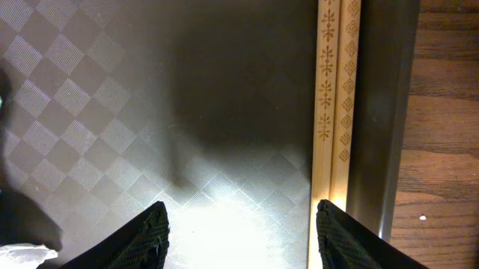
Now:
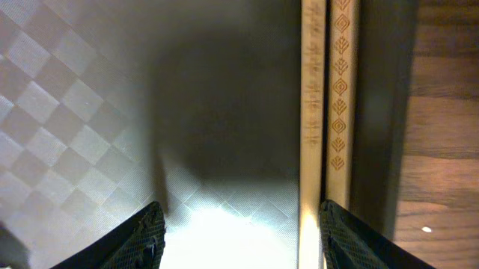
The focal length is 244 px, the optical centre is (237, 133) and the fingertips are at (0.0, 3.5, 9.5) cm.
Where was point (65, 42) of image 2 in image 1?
[98, 44]
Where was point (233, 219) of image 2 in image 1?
[245, 206]
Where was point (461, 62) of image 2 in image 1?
[457, 64]
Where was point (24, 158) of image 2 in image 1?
[58, 147]
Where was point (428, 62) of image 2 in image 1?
[427, 64]
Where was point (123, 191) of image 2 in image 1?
[146, 178]
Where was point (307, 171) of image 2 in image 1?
[318, 163]
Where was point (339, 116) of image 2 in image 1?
[347, 112]
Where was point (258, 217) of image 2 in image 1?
[268, 204]
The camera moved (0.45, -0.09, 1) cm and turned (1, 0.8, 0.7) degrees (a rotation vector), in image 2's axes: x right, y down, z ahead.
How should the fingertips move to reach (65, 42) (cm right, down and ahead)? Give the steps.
Same point in image 1: (98, 44)
Lens distortion: small
With the camera's turn undone = (98, 44) rotated by (-1, -0.8, -0.7) degrees = (93, 50)
Shift in x = 93 − 65 = 28 px
Pixels from centre = 93 − 237 = -144 px
Depth = (focal length × move right − pixels from centre × move ahead) / shift = (244 × 0.45 − (-144) × 1) / 28 = (109.8 − (-144)) / 28 = 253.8 / 28 = 9.1 cm
Right of the camera = (x − centre x) × depth / focal length = (65 − 237) × 9.1 / 244 = -6.4 cm
Down from the camera = (y − centre y) × depth / focal length = (42 − 133) × 9.1 / 244 = -3.4 cm
Offset = (right, down, depth) − fingertips = (-6.4, -3.4, 9.1) − (0.0, 3.5, 9.5) = (-6.4, -6.9, -0.4) cm
Between the fingers? no
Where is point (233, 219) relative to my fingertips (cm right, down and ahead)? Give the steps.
Same point in image 1: (245, 206)
Lens distortion: small, but the parallax is too slight for a reliable depth
Depth by eye ≈ 10.4 cm
Right of the camera = (x − centre x) × depth / focal length = (233 − 237) × 10.4 / 244 = -0.2 cm
Down from the camera = (y − centre y) × depth / focal length = (219 − 133) × 10.4 / 244 = 3.7 cm
Offset = (right, down, depth) − fingertips = (-0.2, 3.7, 10.4) − (0.0, 3.5, 9.5) = (-0.2, 0.2, 0.9) cm
Between the fingers? maybe
